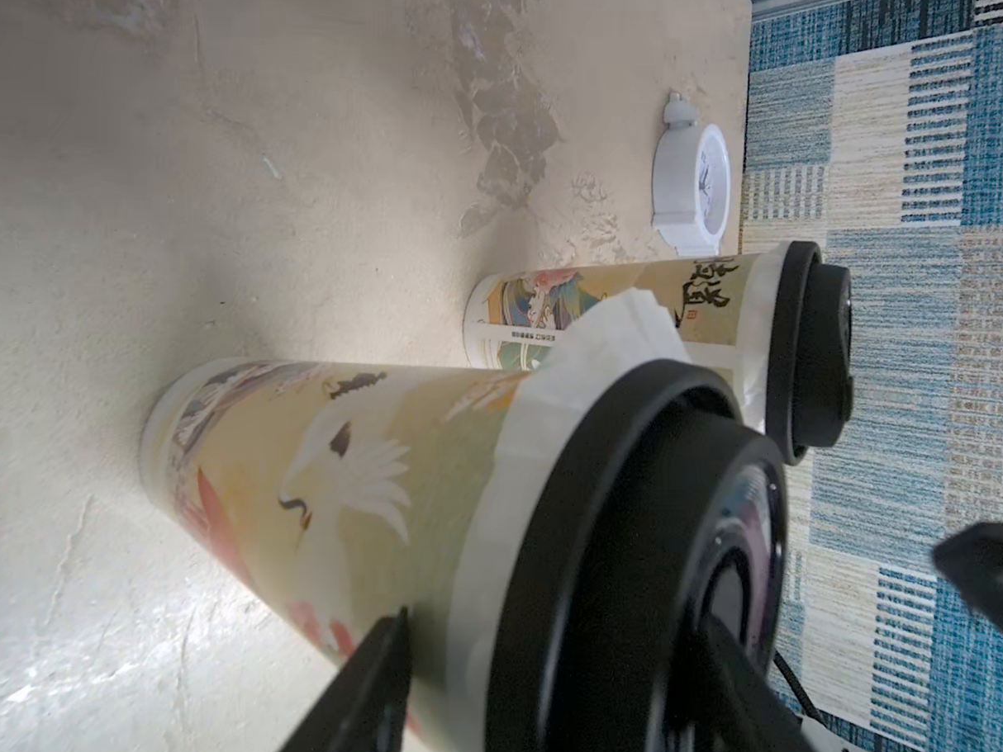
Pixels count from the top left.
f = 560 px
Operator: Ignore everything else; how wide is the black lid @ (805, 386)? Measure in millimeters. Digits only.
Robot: 30
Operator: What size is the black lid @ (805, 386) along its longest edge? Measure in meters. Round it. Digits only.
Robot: 0.08
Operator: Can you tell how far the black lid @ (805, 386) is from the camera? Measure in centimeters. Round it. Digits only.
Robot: 23
